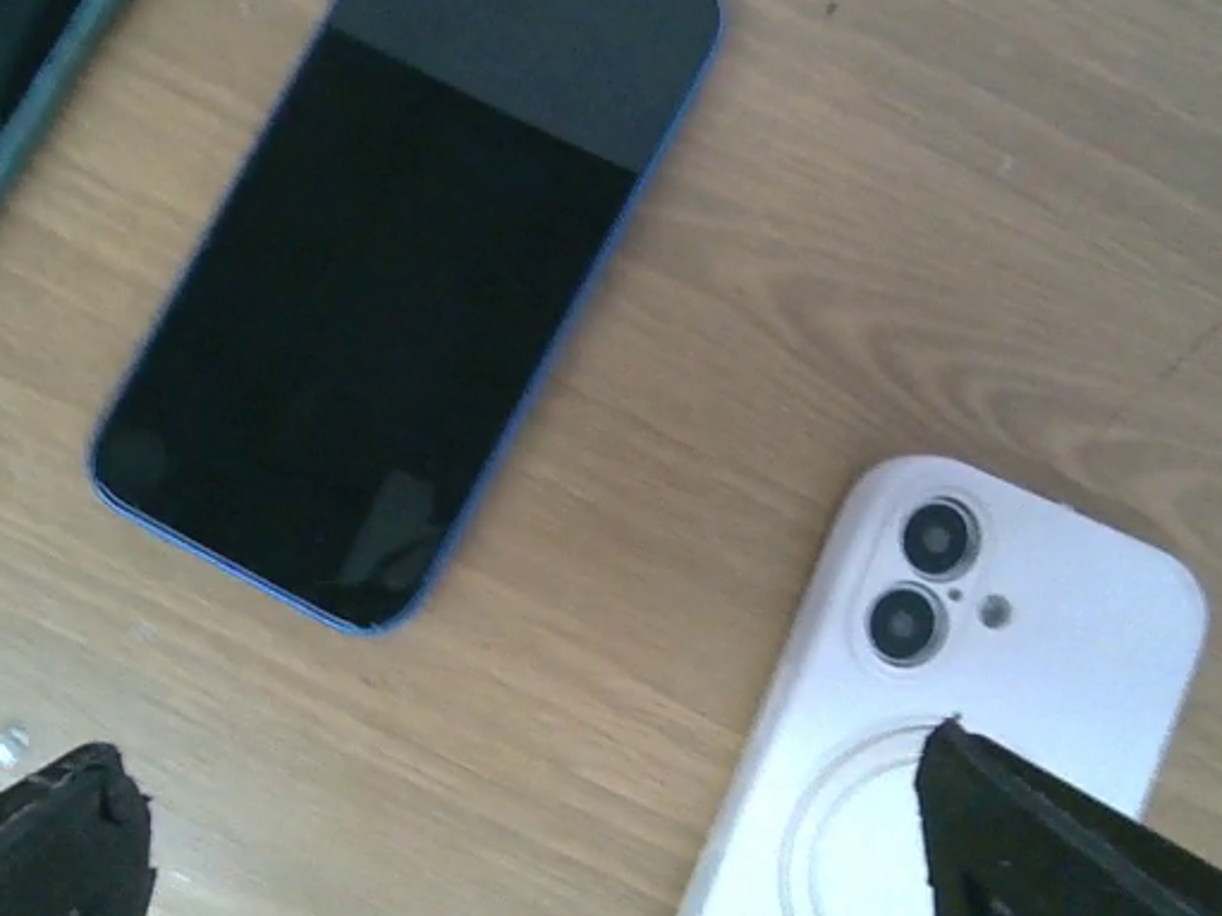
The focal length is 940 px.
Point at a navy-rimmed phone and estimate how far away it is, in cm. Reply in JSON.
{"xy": [326, 393], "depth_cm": 18.0}
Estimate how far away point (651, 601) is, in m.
0.189
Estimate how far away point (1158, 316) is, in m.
0.197
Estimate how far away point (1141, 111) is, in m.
0.198
